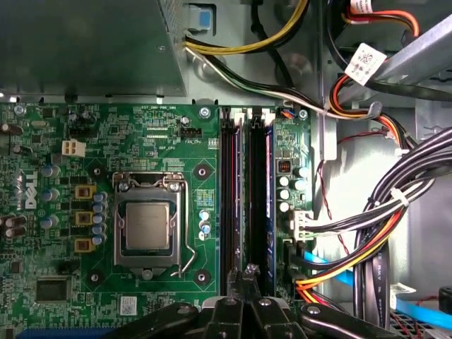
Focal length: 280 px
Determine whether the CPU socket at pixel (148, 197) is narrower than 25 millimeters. no
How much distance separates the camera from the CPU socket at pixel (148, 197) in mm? 196
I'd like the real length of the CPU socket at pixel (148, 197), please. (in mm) 74
